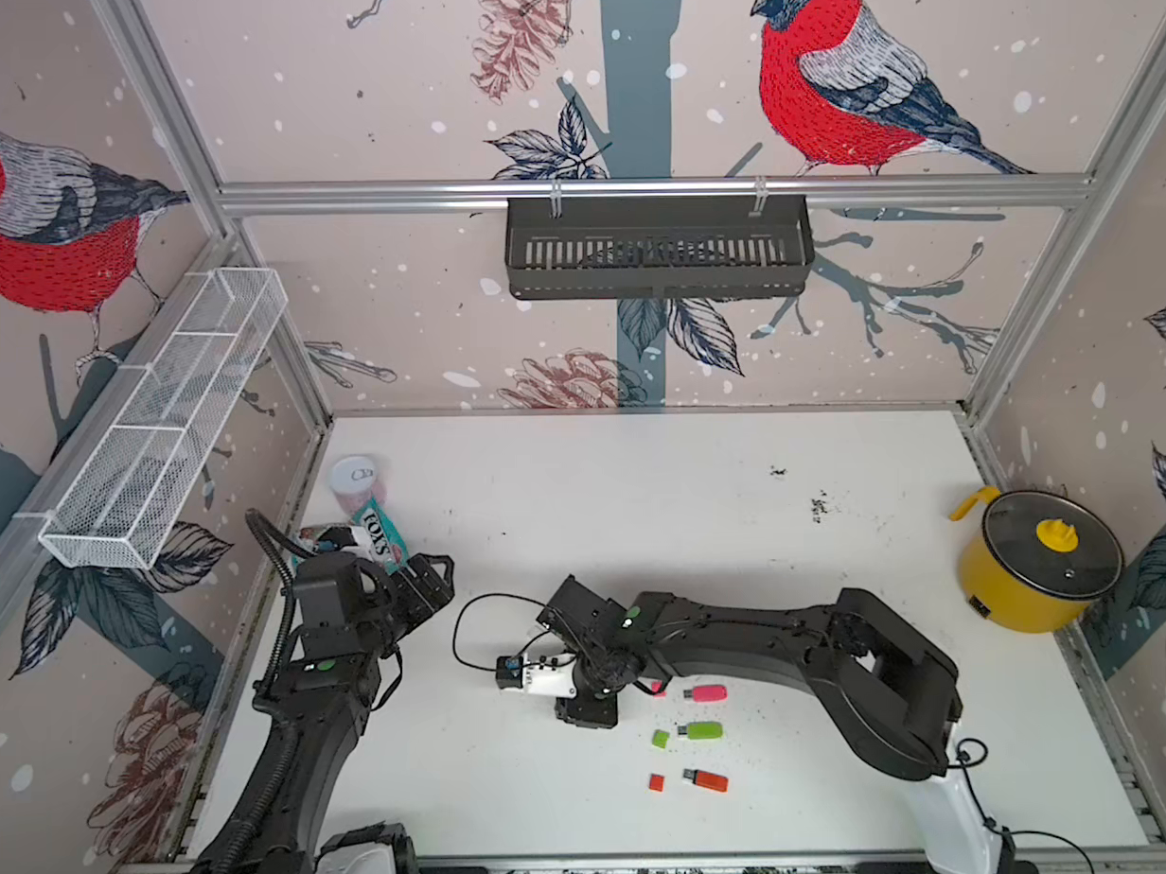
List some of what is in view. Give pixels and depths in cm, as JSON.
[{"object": "red usb drive", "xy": [693, 775], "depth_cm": 83.3}, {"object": "yellow pot with black lid", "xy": [1034, 561], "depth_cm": 92.5}, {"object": "white wire mesh shelf", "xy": [161, 415], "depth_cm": 80.0}, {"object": "green candy packet", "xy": [395, 539], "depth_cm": 103.6}, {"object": "black wire basket", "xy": [631, 246], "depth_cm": 108.1}, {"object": "pink can", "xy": [356, 481], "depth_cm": 107.5}]
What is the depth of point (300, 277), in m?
1.067
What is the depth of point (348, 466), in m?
1.084
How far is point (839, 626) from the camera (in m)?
0.556
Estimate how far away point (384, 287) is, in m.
1.085
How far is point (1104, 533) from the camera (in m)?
0.915
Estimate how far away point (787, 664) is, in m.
0.542
